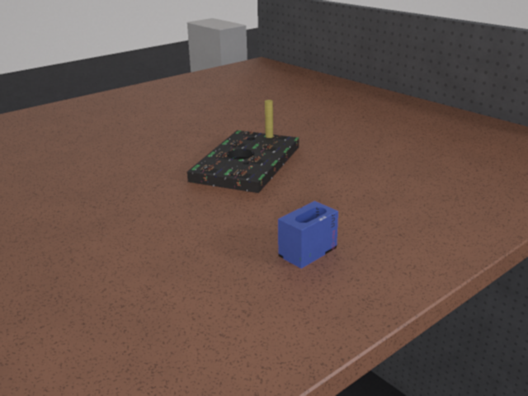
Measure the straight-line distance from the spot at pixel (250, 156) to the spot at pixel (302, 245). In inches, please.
13

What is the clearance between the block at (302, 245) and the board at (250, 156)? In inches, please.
6

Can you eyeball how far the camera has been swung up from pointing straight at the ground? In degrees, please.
63

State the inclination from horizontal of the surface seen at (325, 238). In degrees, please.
90

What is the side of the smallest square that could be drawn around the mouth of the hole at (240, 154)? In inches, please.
2

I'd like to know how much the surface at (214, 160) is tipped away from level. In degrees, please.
0

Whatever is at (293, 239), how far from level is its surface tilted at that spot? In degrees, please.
90

